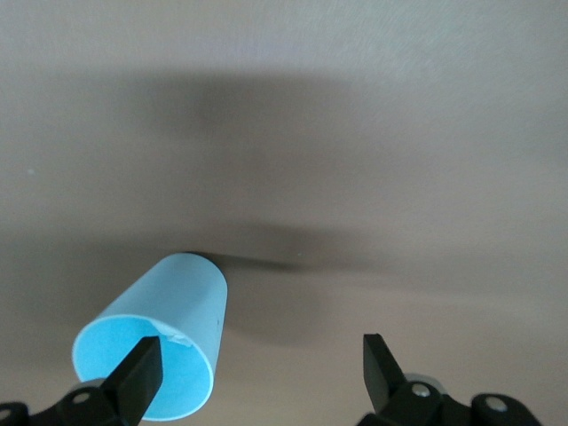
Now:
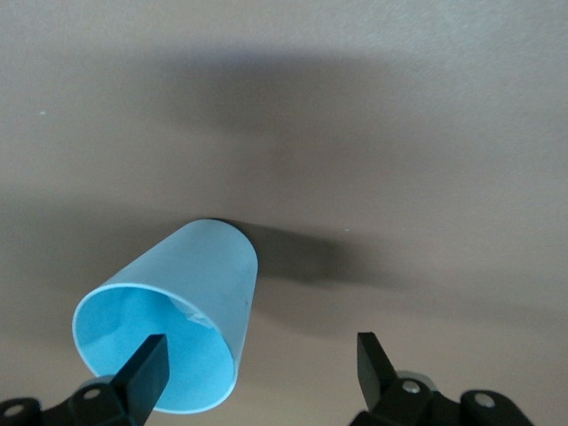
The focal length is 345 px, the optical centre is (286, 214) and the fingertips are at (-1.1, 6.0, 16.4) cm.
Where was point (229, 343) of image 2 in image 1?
[205, 357]
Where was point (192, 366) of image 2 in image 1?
[173, 381]
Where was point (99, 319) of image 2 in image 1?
[95, 348]
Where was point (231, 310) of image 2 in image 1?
[206, 329]
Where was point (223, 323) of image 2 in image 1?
[200, 340]
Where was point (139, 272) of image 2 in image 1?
[129, 306]
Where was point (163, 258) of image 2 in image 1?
[148, 291]
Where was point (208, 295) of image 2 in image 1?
[186, 317]
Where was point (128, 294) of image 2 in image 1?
[118, 324]
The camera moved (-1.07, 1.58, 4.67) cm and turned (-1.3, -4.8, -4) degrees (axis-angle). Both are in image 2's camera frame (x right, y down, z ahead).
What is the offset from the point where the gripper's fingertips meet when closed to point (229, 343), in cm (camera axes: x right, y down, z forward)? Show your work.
In image 1: (205, 357)
Lens distortion: small
Corrected for the turn = (205, 357) rotated by (1.3, 4.8, 4) degrees = (226, 341)
Shift in x = 226 - 229 = -3 px, too small to triangulate
Depth: about 14.5 cm
Right of the camera = (x - centre x) * depth / focal length = (229 - 286) * 14.5 / 345 = -2.4 cm
Down from the camera = (y - centre y) * depth / focal length = (343 - 214) * 14.5 / 345 = 5.4 cm
From the fingertips = (right, down, depth) - fingertips = (-2.4, 5.4, 14.5) - (-1.1, 6.0, 16.4) = (-1.3, -0.6, -1.9) cm
If I closed now, would that point be between the fingertips? yes
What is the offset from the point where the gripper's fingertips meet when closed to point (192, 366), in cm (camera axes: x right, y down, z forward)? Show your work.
In image 1: (173, 381)
Lens distortion: small
Corrected for the turn = (173, 381) rotated by (1.3, 4.8, 4) degrees = (195, 361)
Shift in y = 361 - 366 = -5 px, too small to triangulate
Depth: about 18.1 cm
Right of the camera = (x - centre x) * depth / focal length = (192 - 286) * 18.1 / 345 = -4.9 cm
Down from the camera = (y - centre y) * depth / focal length = (366 - 214) * 18.1 / 345 = 8.0 cm
From the fingertips = (right, down, depth) - fingertips = (-4.9, 8.0, 18.1) - (-1.1, 6.0, 16.4) = (-3.8, 2.0, 1.7) cm
If I closed now, would that point be between the fingertips? no
